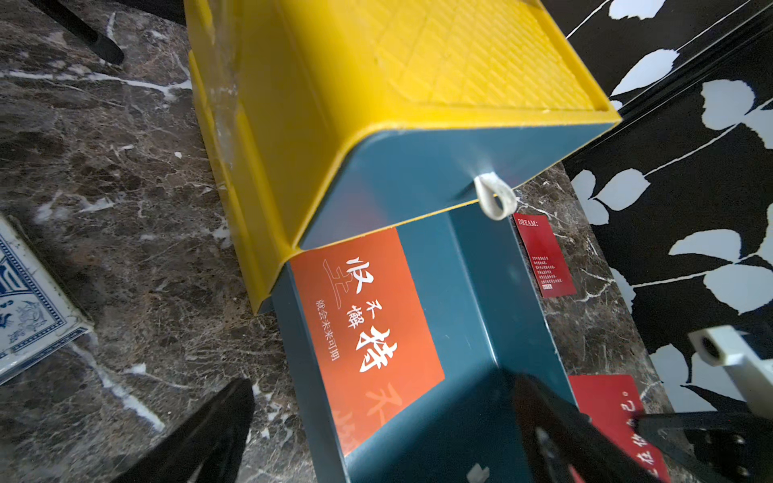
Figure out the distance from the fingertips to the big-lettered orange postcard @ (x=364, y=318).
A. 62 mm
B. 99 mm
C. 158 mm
B.

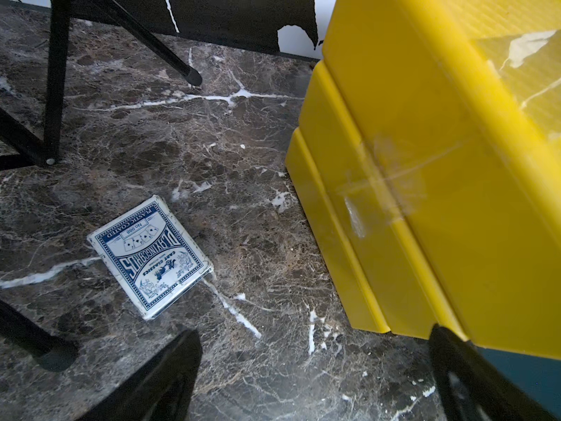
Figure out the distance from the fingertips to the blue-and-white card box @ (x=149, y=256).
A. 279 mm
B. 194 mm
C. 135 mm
B.

